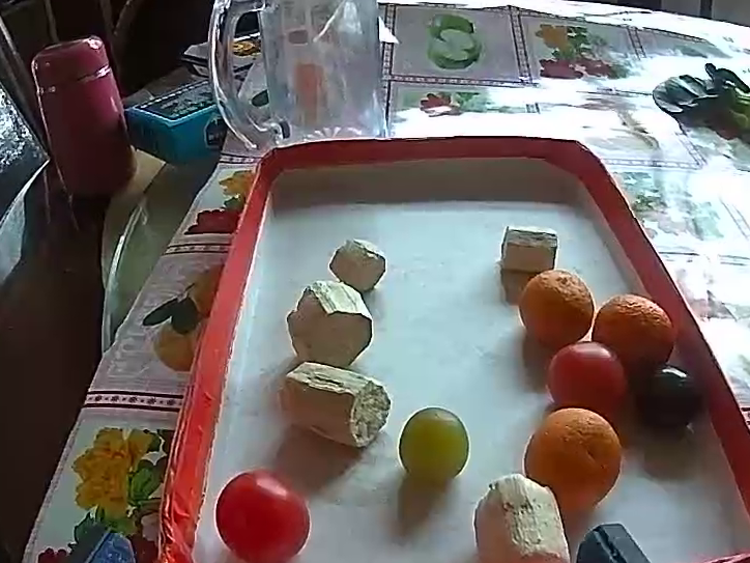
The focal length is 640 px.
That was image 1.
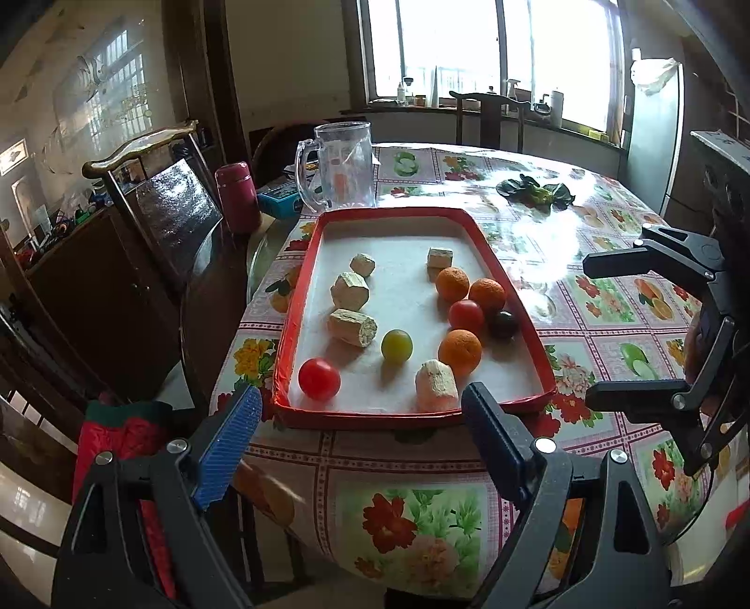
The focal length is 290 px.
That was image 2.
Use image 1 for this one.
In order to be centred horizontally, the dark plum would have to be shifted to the left.
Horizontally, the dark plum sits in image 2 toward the right.
